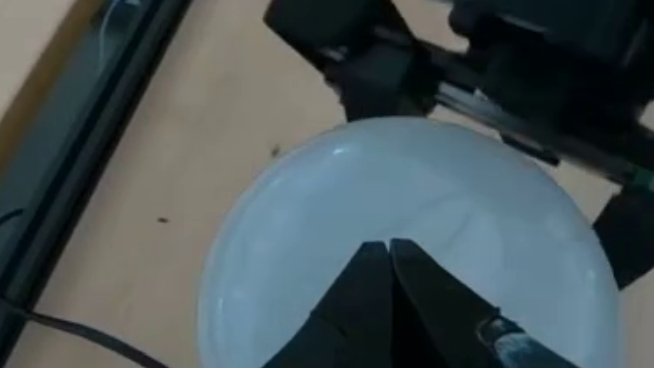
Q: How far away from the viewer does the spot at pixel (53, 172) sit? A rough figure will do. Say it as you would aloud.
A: thirty-three centimetres
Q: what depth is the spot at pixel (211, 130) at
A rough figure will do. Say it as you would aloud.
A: thirty-five centimetres
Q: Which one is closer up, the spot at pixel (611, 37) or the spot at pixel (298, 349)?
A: the spot at pixel (298, 349)
